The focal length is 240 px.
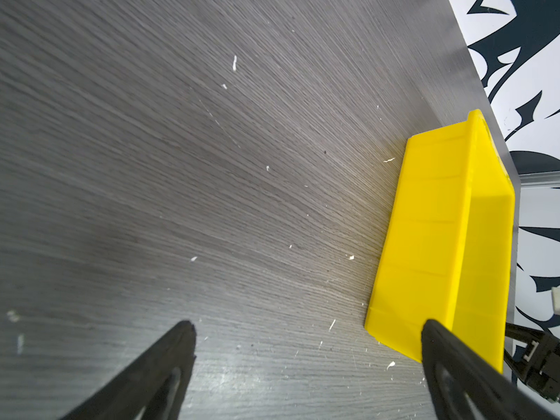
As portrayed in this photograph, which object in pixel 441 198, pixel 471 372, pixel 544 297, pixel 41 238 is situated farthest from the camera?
pixel 544 297

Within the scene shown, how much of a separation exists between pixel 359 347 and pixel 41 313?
0.747ft

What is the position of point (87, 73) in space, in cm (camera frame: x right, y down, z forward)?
(-9.0, -6.0, 11.7)

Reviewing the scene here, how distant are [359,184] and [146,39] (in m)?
0.192

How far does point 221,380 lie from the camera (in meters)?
0.149

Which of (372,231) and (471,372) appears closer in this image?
(471,372)

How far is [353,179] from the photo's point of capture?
223mm

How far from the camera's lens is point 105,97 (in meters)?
0.121

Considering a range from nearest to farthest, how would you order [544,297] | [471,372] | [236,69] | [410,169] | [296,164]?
[471,372] < [236,69] < [296,164] < [410,169] < [544,297]

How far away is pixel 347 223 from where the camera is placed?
0.713 ft

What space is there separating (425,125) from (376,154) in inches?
5.44

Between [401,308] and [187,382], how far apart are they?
7.02 inches

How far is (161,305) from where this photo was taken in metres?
0.132

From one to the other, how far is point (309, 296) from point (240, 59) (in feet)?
0.562

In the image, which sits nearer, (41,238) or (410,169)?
(41,238)

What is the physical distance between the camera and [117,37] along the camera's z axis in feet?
0.407

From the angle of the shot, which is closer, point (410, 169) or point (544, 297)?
point (410, 169)

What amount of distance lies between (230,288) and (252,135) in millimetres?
96

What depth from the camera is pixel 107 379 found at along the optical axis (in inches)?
4.69

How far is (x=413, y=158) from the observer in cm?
26.3

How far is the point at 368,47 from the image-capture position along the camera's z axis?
0.244 meters

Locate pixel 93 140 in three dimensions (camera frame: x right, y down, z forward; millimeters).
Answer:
(-88, -31, 118)

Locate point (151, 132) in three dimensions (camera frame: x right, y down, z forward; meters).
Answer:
(-0.068, -0.039, 0.131)
